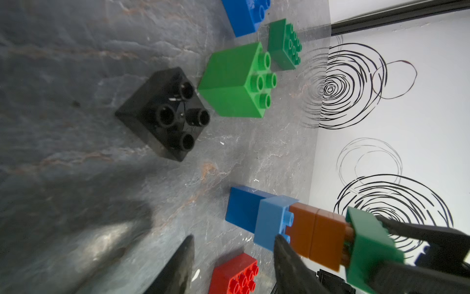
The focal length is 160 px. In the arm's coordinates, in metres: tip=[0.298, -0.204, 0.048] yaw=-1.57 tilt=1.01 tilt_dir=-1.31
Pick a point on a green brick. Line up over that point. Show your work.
Green brick: pixel (239, 81)
Spot straight below the gripper: (184, 216)
Offset right in the image ~ 0.021 m
Offset up in the image ~ 0.085 m
Image right, in the arm's axes = (cos(yaw), sin(yaw)) = (cos(-1.57), sin(-1.57)) = (0.001, -1.000)
Image up, in the arm's axes = (-sin(yaw), cos(yaw)) = (1.000, 0.001)
Move = offset right * image right + offset up * image up = 0.021 * (0.001, -1.000) + 0.085 * (1.000, 0.001) = (0.085, -0.021) m
New position = tip + move = (0.298, -0.204) + (0.085, -0.021) = (0.383, -0.225) m
Length of the move = sqrt(0.085**2 + (-0.021)**2) = 0.088 m
Already lined up (within 0.02 m)? 0.088 >= 0.02, so no
